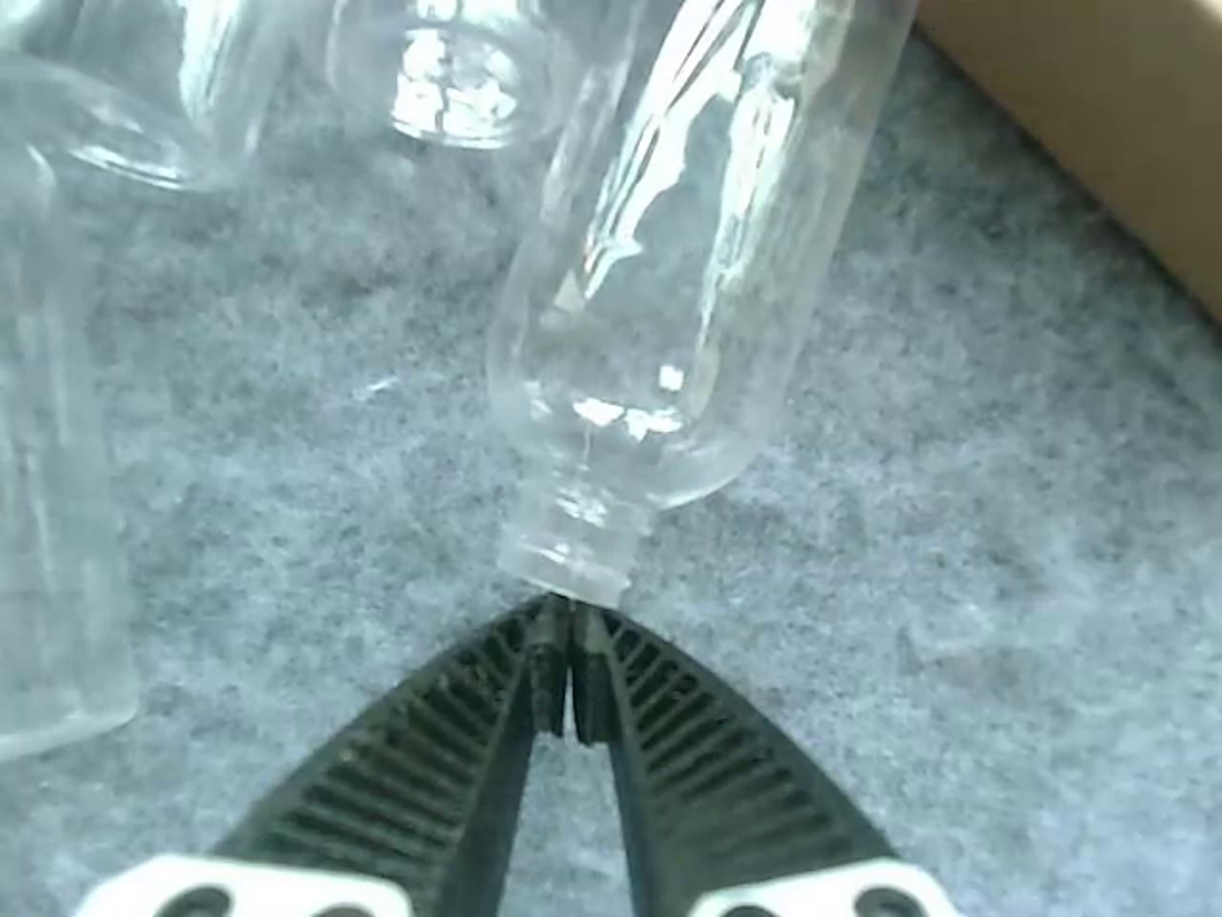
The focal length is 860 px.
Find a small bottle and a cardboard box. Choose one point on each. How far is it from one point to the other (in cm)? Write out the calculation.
Small bottle: pixel (655, 306), depth ≈ 14.3 cm
Cardboard box: pixel (1114, 81), depth ≈ 12.8 cm
Gap across the image ≈ 7.4 cm
Depth gap = 14.3 − 12.8 = 1.5 cm
Straight-line distance = √(gap across the image² + depth gap²) = √(7.4² + 1.5²) = 7.6 cm
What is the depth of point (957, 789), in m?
0.131
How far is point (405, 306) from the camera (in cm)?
14.5
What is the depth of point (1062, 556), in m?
0.136
